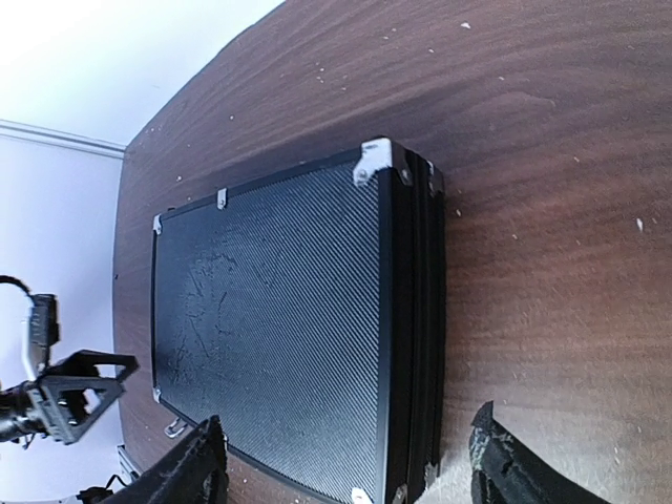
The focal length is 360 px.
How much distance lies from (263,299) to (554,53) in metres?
0.238

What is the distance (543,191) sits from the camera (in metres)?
0.172

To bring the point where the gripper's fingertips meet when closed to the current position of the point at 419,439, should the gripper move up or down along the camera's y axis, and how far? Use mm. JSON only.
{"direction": "down", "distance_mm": 47}

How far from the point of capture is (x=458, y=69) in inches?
8.23

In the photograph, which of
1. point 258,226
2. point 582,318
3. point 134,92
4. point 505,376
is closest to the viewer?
point 582,318

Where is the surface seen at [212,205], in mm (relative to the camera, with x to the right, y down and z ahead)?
(-101, -35, 266)

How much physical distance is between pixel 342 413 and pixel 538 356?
4.28 inches

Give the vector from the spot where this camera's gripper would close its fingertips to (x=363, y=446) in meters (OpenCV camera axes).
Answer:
(0.010, 0.044, 0.067)

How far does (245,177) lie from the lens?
35.2cm

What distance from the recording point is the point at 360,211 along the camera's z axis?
174 mm

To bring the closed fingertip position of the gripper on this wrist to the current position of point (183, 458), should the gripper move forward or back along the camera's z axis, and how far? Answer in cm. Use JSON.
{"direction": "back", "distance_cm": 2.4}

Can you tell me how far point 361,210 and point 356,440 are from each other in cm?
11.6

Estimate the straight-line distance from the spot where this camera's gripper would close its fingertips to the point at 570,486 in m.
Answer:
0.062

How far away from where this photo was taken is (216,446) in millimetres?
86

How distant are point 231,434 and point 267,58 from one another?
0.372 meters

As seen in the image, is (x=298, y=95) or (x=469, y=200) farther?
(x=298, y=95)

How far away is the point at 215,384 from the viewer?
24.7cm

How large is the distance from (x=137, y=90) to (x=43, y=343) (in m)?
0.461

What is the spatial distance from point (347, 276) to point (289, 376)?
7.1 centimetres

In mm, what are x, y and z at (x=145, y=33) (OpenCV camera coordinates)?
(-274, -304, 382)

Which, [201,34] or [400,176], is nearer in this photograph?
[400,176]

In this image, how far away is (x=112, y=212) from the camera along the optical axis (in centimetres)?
72.8

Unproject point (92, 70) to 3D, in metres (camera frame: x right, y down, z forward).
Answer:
(-0.412, -0.297, 0.439)

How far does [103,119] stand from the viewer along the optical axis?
1.959 feet

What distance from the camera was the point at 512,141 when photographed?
0.606ft

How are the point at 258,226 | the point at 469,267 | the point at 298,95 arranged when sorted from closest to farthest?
the point at 469,267 → the point at 258,226 → the point at 298,95
